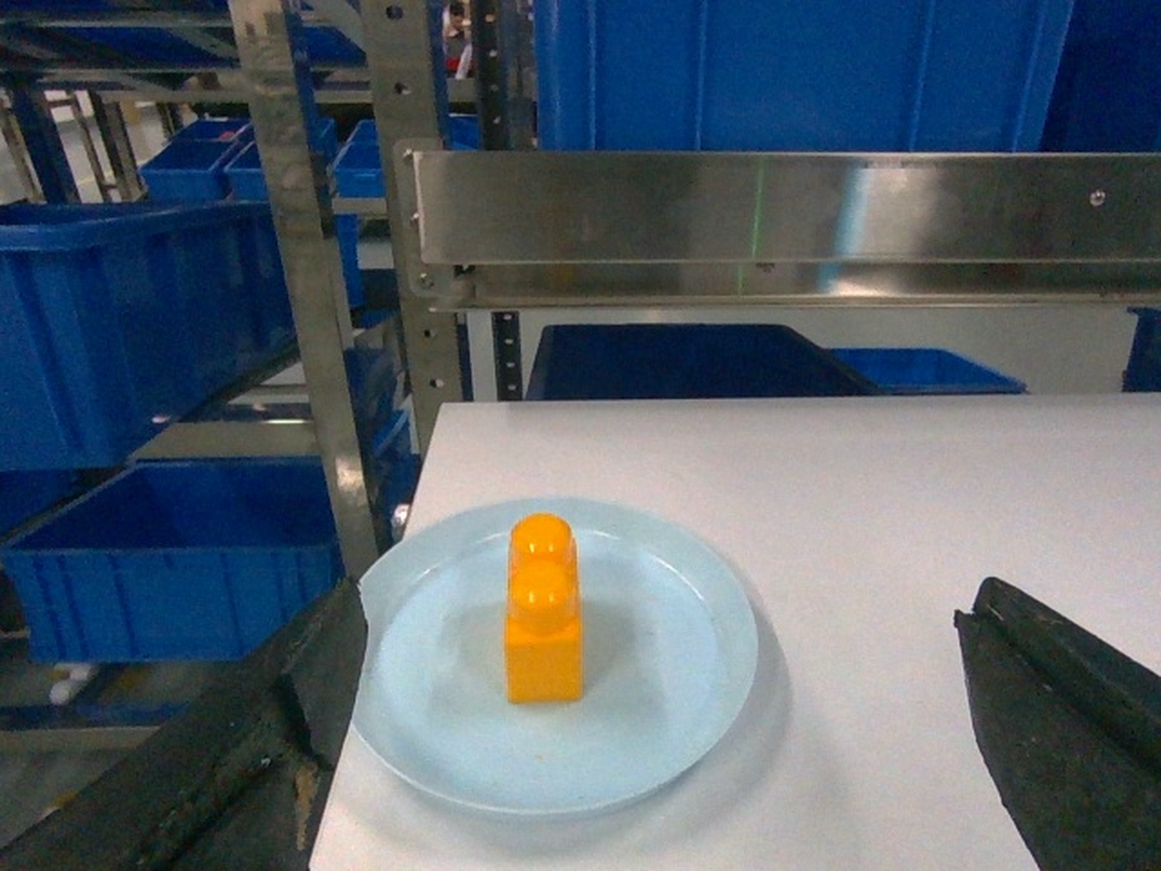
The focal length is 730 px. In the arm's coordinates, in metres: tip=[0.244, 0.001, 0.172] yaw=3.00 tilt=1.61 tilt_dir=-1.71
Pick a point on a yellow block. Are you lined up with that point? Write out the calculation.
Yellow block: at (541, 608)
Where the gripper would land if lowered straight down: below the picture
Offset right in the picture: about -0.028 m
Offset up in the picture: about 0.142 m
Picture right, in the arm's axes = (cos(yaw), sin(yaw)) = (cos(3.00), sin(3.00)) = (-0.990, 0.141)
Picture up, in the arm's axes = (-sin(yaw), cos(yaw)) = (-0.141, -0.990)
Move = offset right * picture right + offset up * picture up = -0.028 * (-0.990, 0.141) + 0.142 * (-0.141, -0.990) = (0.008, -0.145) m
New position = tip + move = (0.244, 0.001) + (0.008, -0.145) = (0.252, -0.144) m
Length of the move = sqrt(0.008^2 + (-0.145)^2) = 0.145 m
Lined up (within 0.02 m)? 0.145 >= 0.02, so no
